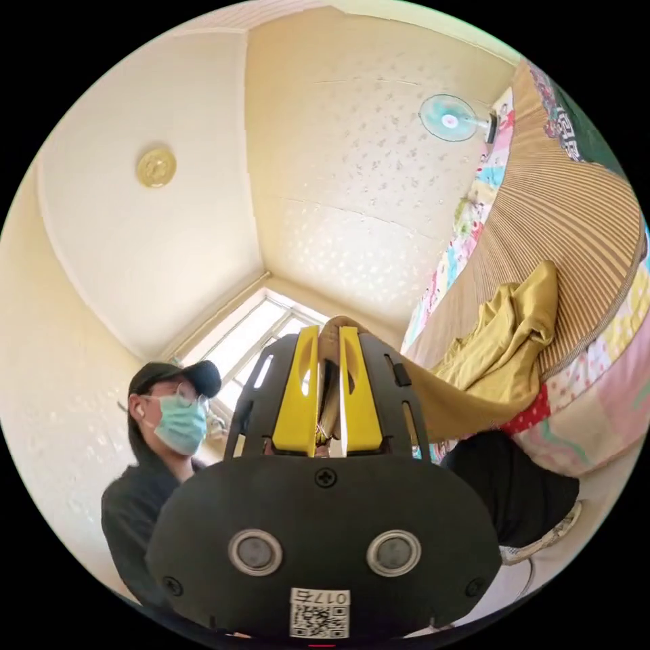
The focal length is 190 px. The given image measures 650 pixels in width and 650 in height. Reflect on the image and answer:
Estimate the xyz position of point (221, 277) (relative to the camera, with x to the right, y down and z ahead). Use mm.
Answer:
(-1686, -879, 2772)

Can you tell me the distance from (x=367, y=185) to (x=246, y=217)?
76.27 inches

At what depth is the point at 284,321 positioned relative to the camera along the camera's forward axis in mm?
3064

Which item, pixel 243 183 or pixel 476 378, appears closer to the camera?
pixel 476 378

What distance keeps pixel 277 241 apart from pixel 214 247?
3.161 feet

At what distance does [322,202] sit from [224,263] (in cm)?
179.7

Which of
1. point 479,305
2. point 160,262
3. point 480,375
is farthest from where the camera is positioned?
point 160,262

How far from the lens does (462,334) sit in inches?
25.86

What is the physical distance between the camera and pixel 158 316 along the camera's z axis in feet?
6.950

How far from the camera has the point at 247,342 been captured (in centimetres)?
290.8

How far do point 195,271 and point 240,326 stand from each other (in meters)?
1.180

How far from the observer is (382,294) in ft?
7.893

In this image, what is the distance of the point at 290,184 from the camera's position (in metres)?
1.908

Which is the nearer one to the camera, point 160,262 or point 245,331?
point 160,262

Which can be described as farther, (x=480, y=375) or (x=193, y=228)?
(x=193, y=228)

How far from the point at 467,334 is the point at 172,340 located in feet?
11.699

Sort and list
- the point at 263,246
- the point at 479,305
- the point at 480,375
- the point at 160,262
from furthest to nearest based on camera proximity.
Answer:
the point at 263,246, the point at 160,262, the point at 479,305, the point at 480,375

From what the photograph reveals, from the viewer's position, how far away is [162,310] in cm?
214.2

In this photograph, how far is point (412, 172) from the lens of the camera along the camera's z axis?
1.231 m

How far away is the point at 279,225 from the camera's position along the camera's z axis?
246.4 cm

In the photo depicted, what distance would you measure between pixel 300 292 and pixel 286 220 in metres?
1.179

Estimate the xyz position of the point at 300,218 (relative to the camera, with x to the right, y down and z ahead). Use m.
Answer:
(-0.305, -1.479, 2.212)

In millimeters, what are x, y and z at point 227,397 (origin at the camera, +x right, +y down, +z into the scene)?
(-1359, 932, 2366)
